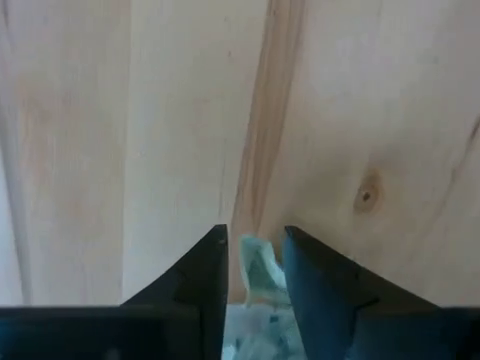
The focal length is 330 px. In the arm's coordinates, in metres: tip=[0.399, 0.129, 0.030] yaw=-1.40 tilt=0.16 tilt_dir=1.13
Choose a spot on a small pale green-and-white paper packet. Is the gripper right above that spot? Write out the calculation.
Small pale green-and-white paper packet: at (260, 269)
Where the gripper would land: (259, 221)
Error right in the image: about 0.001 m
Error up in the image: about -0.020 m
Image right, in the arm's axes = (cos(yaw), sin(yaw)) = (cos(-1.40), sin(-1.40)) = (0.170, -0.985)
Image up, in the arm's axes = (-sin(yaw), cos(yaw)) = (0.985, 0.170)
Move = error right * image right + error up * image up = 0.001 * (0.170, -0.985) + (-0.020) * (0.985, 0.170) = (-0.020, -0.004) m
Target = tip + move = (0.399, 0.129) + (-0.020, -0.004) = (0.379, 0.125) m
Distance to move = sqrt((-0.020)^2 + (-0.004)^2) = 0.02040 m
Lined up (within 0.02 m)? 0.02040 >= 0.02, so no
